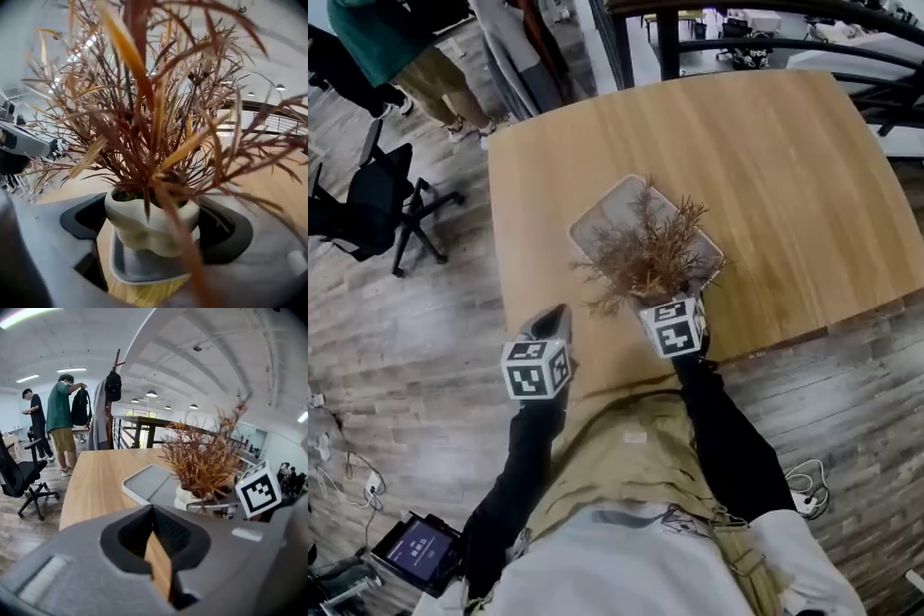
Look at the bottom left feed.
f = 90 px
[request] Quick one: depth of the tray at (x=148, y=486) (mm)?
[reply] Looks like 335 mm.
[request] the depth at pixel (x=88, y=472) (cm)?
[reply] It's roughly 35.6 cm from the lens.
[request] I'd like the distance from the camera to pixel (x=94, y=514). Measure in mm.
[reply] Around 205 mm.
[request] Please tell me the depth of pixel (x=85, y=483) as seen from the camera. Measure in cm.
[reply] 29.5 cm or so.
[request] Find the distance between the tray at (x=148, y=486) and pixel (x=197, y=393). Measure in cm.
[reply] About 729.2 cm apart.
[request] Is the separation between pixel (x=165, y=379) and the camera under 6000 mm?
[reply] yes
